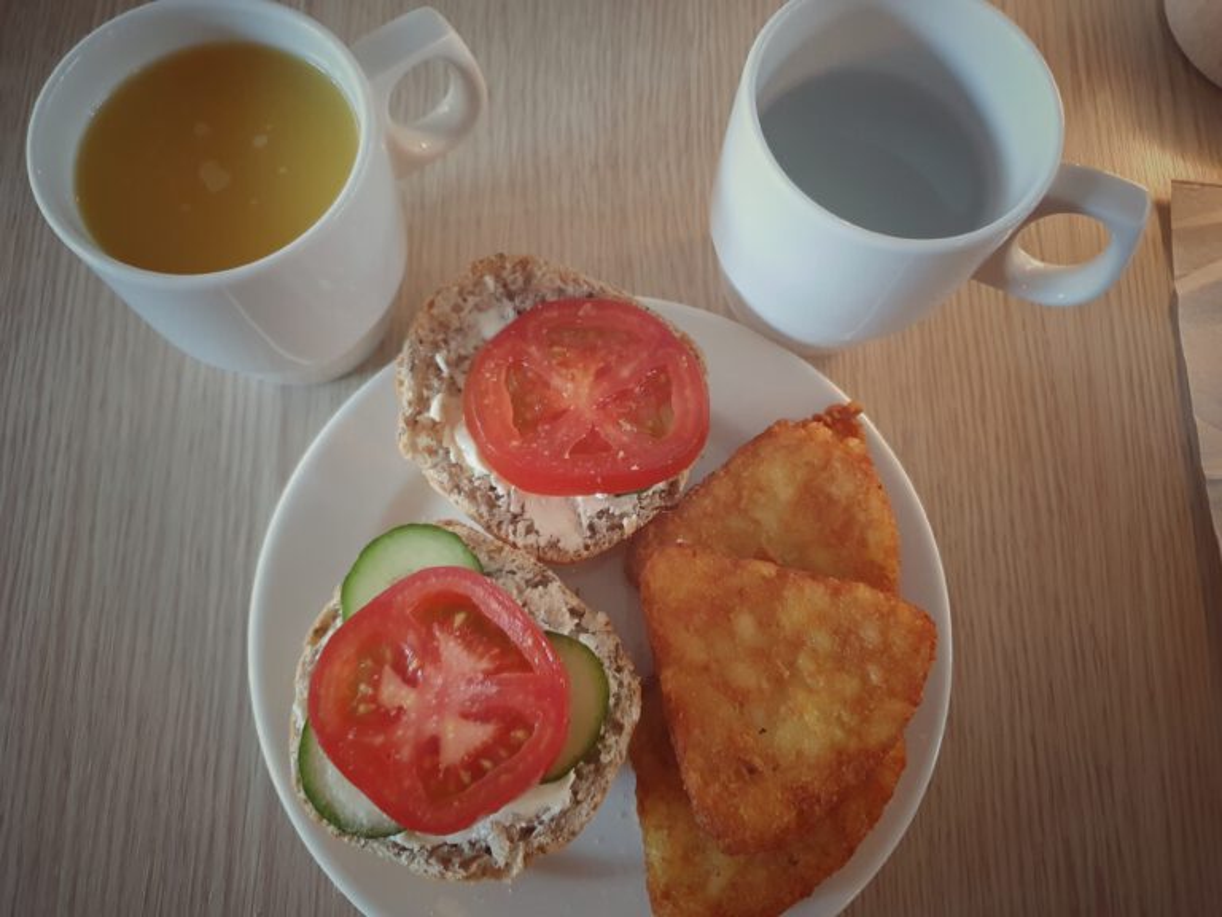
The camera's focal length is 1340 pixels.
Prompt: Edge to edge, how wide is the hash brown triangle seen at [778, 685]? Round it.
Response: 0.08 m.

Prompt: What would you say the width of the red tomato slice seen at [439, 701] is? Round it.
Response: 0.07 m.

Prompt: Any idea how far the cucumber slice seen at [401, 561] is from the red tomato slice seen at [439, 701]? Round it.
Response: 0.05 m.

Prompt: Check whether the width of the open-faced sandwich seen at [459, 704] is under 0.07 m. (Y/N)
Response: N.

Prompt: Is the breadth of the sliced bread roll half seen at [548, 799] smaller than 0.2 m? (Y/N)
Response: Y.

